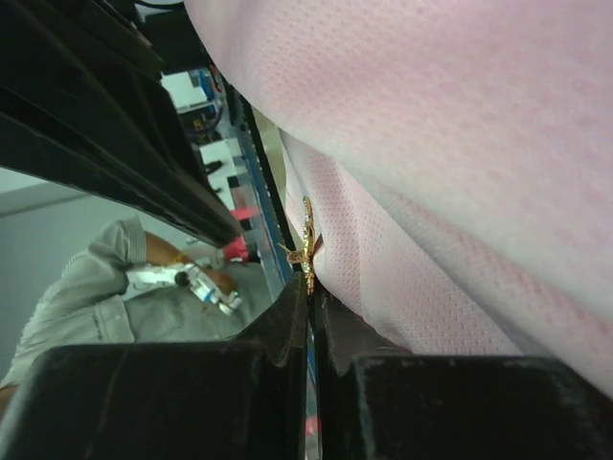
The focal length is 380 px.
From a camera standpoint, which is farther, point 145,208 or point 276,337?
point 145,208

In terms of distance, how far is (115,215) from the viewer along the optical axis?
260.1cm

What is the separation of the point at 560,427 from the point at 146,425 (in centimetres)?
3.3

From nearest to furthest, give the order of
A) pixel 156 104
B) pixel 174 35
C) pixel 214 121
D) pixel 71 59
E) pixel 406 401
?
pixel 406 401
pixel 71 59
pixel 156 104
pixel 174 35
pixel 214 121

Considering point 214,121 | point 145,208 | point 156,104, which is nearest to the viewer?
point 145,208

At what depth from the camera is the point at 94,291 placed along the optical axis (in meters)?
1.102

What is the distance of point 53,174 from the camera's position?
121 mm

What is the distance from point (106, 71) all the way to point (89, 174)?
1.72 inches

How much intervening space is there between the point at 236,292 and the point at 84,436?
110.7 cm

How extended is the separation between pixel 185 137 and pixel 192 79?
86.3cm

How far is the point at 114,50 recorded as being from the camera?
5.76 inches

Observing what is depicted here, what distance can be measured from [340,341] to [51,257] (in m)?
3.035

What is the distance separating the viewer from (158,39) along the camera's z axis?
1.282 ft

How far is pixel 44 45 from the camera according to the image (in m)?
0.102

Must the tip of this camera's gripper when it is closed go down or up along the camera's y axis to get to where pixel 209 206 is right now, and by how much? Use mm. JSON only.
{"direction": "up", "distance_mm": 30}

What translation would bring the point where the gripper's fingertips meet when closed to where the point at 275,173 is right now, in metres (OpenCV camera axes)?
(-0.031, -0.070, 0.168)

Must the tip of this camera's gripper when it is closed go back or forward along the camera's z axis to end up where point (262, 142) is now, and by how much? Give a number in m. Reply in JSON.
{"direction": "forward", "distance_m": 0.178}

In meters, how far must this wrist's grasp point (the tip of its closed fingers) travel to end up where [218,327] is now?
0.961

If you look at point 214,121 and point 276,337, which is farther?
point 214,121

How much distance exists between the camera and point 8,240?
255.2 centimetres

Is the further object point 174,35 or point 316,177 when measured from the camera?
point 174,35

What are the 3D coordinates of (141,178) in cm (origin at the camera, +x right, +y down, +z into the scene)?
(-6.1, -2.0, 13.3)

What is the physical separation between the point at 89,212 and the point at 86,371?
9.858ft

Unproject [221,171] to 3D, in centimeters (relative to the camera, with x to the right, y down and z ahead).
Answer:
(-61.5, -43.2, 250.8)

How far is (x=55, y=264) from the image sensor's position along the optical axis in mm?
2516

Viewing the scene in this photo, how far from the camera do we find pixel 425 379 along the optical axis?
0.032 m

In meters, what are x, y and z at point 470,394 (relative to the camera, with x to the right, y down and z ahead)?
(0.013, 0.013, 0.031)
